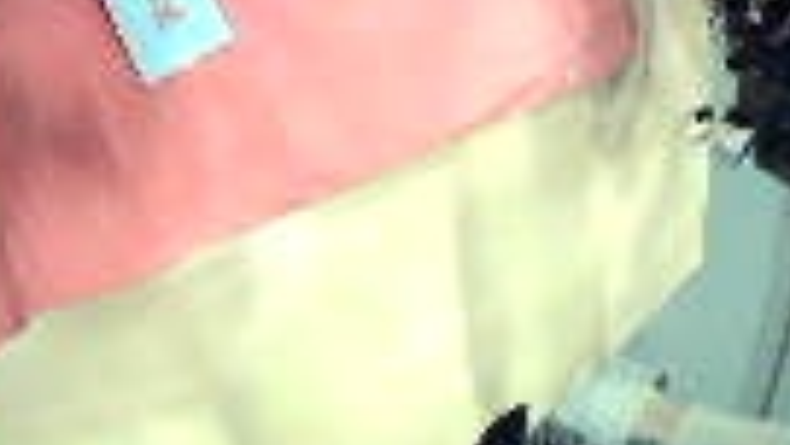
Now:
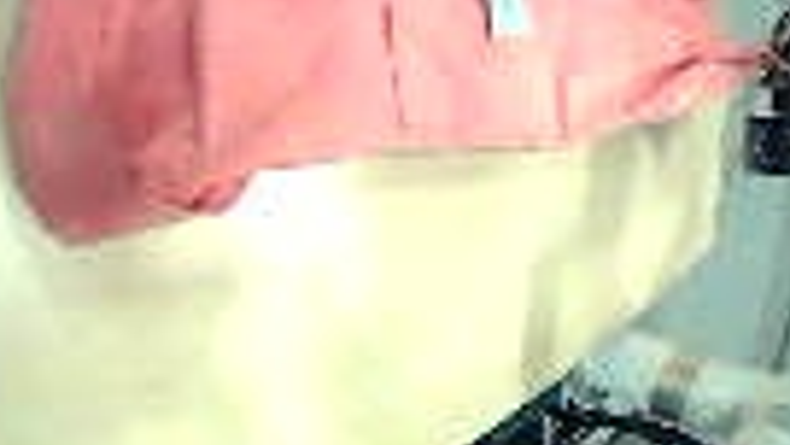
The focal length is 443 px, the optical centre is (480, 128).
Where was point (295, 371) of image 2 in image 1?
out of view
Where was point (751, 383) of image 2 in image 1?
[735, 430]
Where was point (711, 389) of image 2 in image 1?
[691, 438]
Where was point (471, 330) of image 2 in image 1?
[401, 422]
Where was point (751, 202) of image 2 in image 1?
[745, 195]
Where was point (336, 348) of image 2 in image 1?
out of view
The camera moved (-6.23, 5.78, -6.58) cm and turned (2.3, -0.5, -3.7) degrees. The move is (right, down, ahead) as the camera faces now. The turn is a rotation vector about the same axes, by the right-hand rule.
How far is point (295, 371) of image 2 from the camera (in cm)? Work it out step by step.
Same point in image 1: out of view, so can't triangulate
Depth: about 24.2 cm
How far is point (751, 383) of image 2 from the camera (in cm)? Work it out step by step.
Same point in image 1: (735, 430)
Lens distortion: too large to triangulate
Depth: about 41.8 cm
